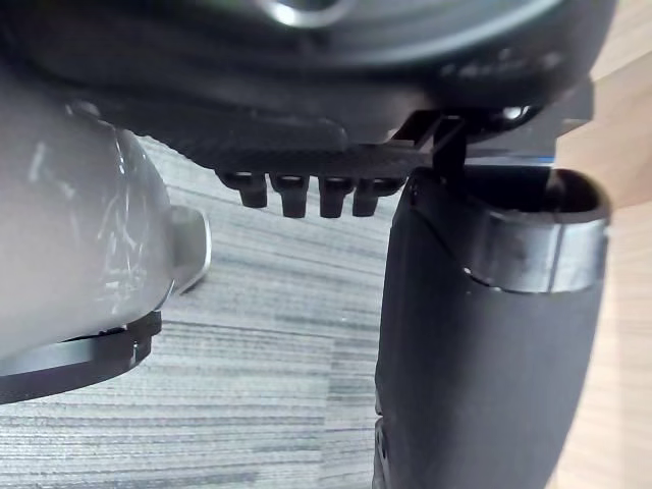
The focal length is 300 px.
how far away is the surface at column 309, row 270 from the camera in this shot 19.6 inches
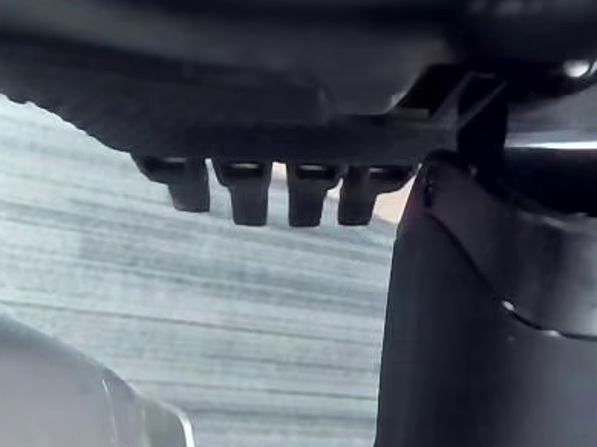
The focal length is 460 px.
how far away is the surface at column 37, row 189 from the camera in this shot 19.4 inches
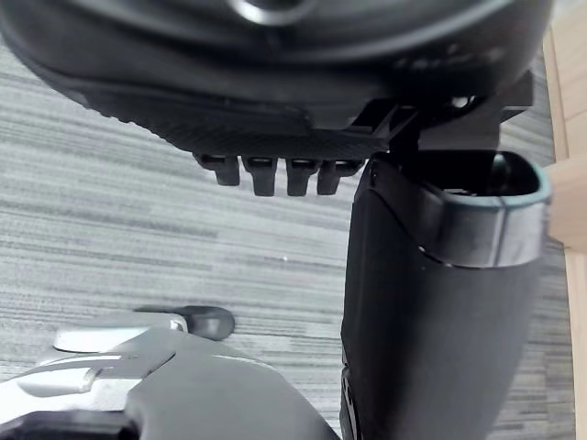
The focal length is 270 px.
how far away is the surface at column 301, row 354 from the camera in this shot 23.3 inches
